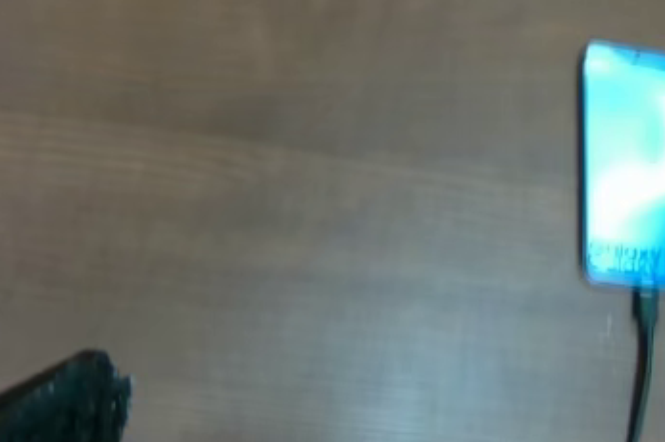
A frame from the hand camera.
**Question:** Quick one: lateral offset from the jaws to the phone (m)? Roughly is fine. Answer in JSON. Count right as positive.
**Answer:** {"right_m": 0.13}

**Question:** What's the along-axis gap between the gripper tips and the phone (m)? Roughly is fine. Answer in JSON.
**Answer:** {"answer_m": 0.25}

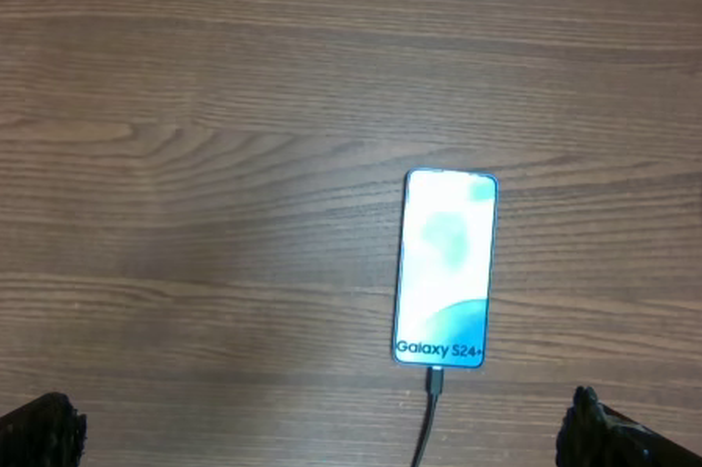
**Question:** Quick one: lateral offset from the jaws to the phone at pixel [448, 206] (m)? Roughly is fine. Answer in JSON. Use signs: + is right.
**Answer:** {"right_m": 0.10}

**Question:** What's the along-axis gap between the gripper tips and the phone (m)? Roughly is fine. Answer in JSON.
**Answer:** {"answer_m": 0.31}

